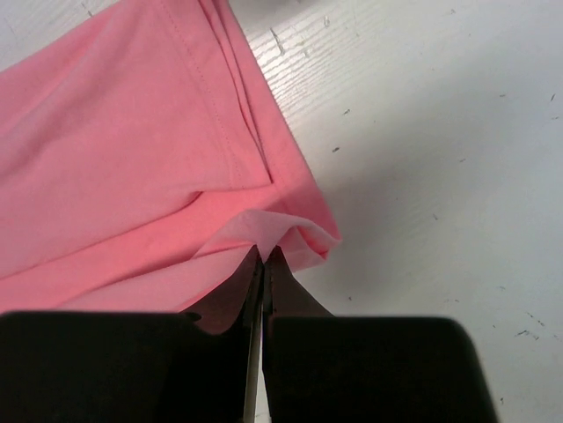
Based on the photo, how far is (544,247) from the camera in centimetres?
20.8

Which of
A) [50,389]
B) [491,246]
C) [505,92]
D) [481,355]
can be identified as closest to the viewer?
[50,389]

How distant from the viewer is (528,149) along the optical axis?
0.635 ft

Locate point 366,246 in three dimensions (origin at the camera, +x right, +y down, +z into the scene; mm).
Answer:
(53, 19, 218)

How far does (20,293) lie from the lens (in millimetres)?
249

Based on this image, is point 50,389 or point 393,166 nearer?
point 50,389

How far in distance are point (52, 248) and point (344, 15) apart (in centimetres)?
23.8

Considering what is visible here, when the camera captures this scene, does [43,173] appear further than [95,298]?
No

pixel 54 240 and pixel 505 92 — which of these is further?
pixel 54 240

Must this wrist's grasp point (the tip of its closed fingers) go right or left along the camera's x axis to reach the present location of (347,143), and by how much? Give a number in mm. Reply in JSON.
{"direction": "right", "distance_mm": 44}

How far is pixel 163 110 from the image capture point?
8.07 inches

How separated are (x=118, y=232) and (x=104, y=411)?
0.725ft

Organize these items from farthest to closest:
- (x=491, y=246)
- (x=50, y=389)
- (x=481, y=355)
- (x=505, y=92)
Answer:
(x=481, y=355) → (x=491, y=246) → (x=505, y=92) → (x=50, y=389)

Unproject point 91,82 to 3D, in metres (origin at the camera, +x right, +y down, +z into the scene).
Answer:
(-0.114, -0.080, 0.203)

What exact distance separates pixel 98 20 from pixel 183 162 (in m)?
0.09

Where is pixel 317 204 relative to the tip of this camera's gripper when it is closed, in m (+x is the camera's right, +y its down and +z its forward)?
(0.028, -0.024, 0.064)

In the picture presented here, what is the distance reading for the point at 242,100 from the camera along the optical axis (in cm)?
19.8

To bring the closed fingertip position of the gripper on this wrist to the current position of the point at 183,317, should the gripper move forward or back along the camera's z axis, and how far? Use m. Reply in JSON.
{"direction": "back", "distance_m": 0.113}

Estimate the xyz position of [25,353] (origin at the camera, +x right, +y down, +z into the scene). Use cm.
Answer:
(-2.4, 1.3, 3.1)

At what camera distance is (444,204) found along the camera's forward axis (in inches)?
8.13

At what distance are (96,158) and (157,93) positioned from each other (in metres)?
0.06

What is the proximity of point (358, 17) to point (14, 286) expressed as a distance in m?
0.29

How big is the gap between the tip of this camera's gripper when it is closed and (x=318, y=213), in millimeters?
73

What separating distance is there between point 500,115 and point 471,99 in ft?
0.06

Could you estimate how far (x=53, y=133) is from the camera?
0.21 meters

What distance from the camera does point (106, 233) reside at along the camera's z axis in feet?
0.75

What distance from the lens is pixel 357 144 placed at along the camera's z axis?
201 mm
